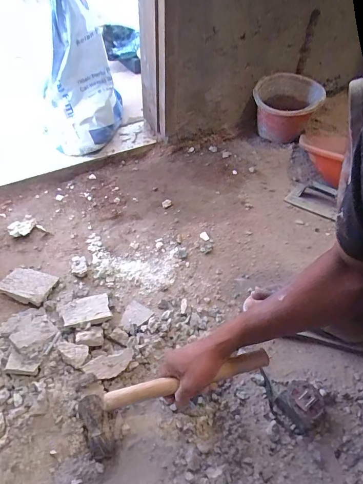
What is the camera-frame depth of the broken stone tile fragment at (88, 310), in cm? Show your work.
Edges: (59, 314), (108, 302)
Actual size across the view ~ 10.4 cm
Size in the image = sqrt((108 - 59)**2 + (314 - 302)**2) = 50 px
Focal length ~ 320 px
Distance from the camera = focal length * actual size / size in the image = 320 * 10.4 / 50 = 66.6 cm
